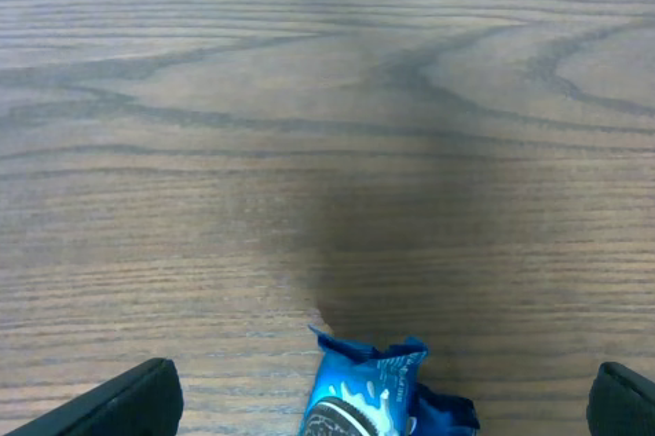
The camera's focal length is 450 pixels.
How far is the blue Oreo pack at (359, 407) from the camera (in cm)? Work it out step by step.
True size ≈ 4.2 cm
Opposite edges: (310, 399), (407, 416)
Apparent size = √((407 − 310)² + (416 − 399)²) = 98 px
Distance from the camera = focal length × true size ÷ apparent size = 450 × 4.2 ÷ 98 = 19.3 cm
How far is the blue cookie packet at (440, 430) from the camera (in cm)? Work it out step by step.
True size ≈ 3.0 cm
Opposite edges: (410, 428), (475, 434)
Apparent size = √((475 − 410)² + (434 − 428)²) = 65 px
Distance from the camera = focal length × true size ÷ apparent size = 450 × 3.0 ÷ 65 = 20.8 cm
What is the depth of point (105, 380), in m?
0.224
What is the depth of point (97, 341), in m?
0.230
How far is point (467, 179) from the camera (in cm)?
25.7
